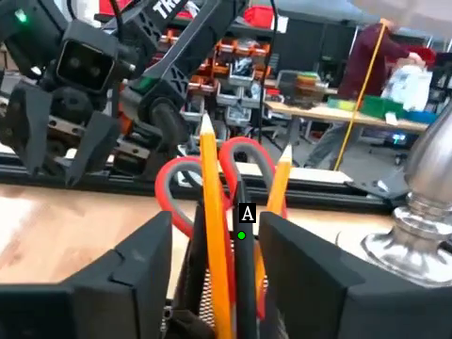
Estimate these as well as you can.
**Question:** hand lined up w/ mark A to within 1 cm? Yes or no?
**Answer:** no

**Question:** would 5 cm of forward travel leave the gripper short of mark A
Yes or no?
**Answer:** no

